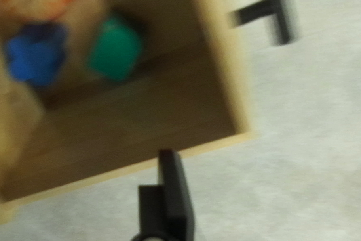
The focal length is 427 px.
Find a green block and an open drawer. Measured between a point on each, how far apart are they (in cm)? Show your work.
Green block: at (115, 49), depth ≈ 32.5 cm
Open drawer: at (225, 51), depth ≈ 20.2 cm
Offset in the image plane ≈ 6.9 cm
Depth offset = 32.5 - 20.2 = 12.3 cm
Straight-line distance = sqrt(offset in the image plane^2 + depth offset^2) = sqrt(6.9^2 + 12.3^2) = 14.1 cm
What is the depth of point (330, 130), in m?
0.390
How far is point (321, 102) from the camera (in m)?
0.373
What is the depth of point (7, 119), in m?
0.318
